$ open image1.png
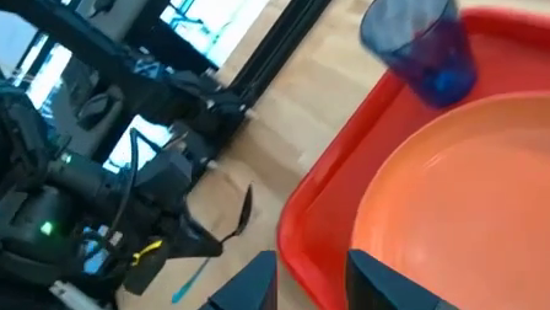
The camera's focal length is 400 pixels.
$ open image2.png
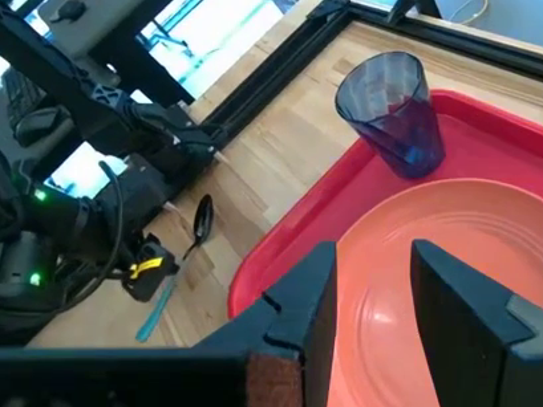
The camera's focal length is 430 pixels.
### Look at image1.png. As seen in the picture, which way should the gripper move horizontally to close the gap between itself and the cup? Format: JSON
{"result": "right"}

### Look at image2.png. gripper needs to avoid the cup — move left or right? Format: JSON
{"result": "left"}

